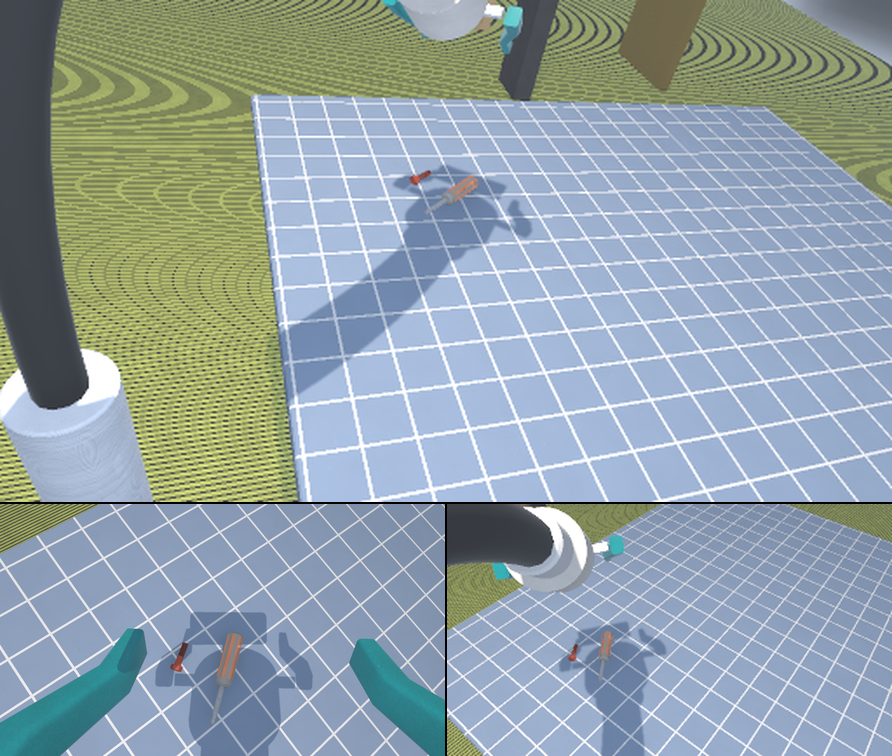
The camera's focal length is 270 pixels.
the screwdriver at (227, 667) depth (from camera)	320 mm
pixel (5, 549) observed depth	1221 mm
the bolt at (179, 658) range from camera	324 mm
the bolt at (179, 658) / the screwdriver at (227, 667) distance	58 mm
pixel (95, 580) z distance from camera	342 mm
